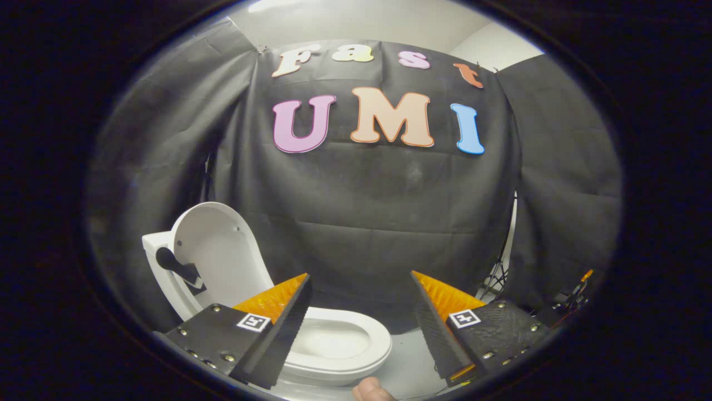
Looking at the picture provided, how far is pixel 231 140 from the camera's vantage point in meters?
0.683

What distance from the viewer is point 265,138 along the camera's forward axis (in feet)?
2.448

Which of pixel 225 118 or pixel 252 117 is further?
pixel 252 117

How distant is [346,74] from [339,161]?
1.879 feet

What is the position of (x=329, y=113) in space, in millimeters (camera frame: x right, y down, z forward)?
(-143, -489, 716)

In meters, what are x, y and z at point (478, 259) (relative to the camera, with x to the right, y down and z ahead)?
(0.570, 0.287, 0.721)

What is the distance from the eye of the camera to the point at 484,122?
68.9cm

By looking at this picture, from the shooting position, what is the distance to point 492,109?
677 millimetres

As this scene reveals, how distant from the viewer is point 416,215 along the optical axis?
2.372 feet

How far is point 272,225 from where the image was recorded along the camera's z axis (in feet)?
2.510

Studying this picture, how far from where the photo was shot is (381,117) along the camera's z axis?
703 millimetres

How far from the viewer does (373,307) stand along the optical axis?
740 mm

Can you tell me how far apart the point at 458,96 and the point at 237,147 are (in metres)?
1.184

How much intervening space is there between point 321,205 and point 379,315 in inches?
25.98

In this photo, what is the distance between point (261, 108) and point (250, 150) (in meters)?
0.281
